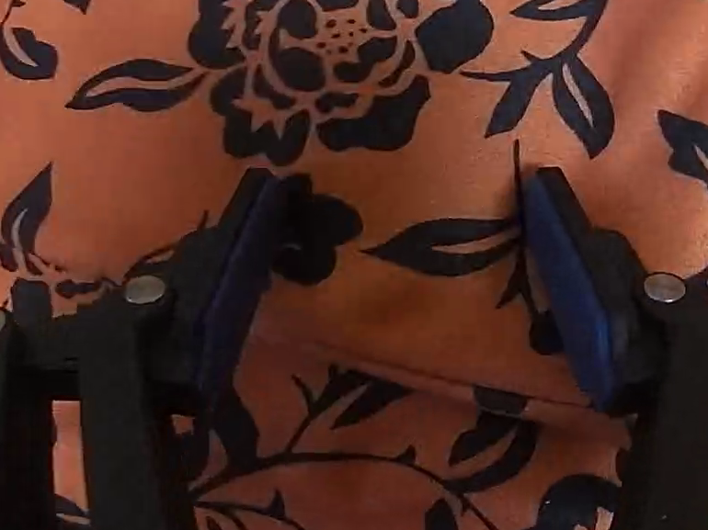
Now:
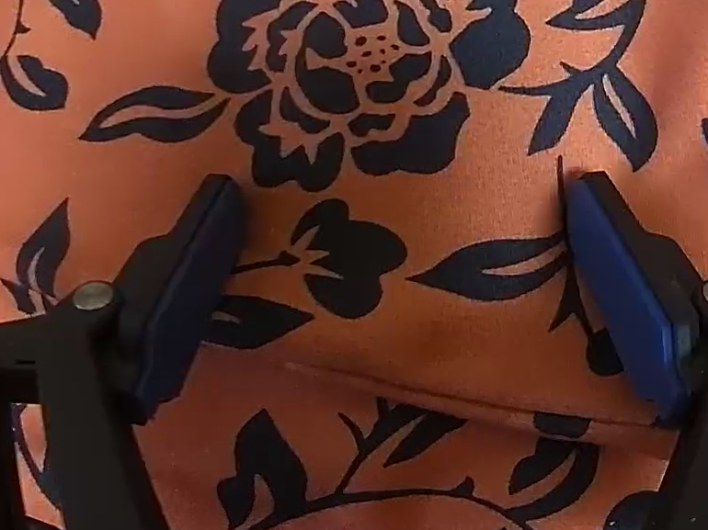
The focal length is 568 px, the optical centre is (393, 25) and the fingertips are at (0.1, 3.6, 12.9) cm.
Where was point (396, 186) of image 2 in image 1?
[356, 162]
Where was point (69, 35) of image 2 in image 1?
[61, 10]
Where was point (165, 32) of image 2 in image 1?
[151, 10]
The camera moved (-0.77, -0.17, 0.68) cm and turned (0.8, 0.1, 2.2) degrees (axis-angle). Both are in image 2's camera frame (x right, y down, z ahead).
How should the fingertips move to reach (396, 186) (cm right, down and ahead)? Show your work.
In image 1: (356, 162)
Lens distortion: small
Corrected for the turn = (356, 162) rotated by (-0.8, -0.1, -2.2) degrees = (360, 172)
Parallax in x = 360 - 396 = -36 px
Pixels from centre = 360 - 393 = -33 px
Depth = (focal length × move right - pixels from centre × move ahead) / parallax = (568 × (-0.77) - (-33) × 0.68) / (-36) = (-437.36 - (-22.44)) / (-36) = -414.92 / (-36) = 11.5 cm
Right of the camera = (x - centre x) × depth / focal length = (396 - 393) × 11.5 / 568 = 0.1 cm
Down from the camera = (y - centre y) × depth / focal length = (186 - 25) × 11.5 / 568 = 3.3 cm
Offset = (right, down, depth) - fingertips = (0.1, 3.3, 11.5) - (0.1, 3.6, 12.9) = (0.0, -0.3, -1.4) cm
Is that point where the fingertips would close? yes
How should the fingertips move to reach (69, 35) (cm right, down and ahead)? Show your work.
In image 1: (61, 10)
Lens distortion: too large to triangulate
Depth ≈ 14.6 cm
Right of the camera ≈ -9.4 cm
Down from the camera ≈ 0.3 cm
Offset = (right, down, depth) - fingertips = (-9.4, 0.3, 14.6) - (0.1, 3.6, 12.9) = (-9.5, -3.3, 1.7) cm
Is that point where the fingertips would close? no
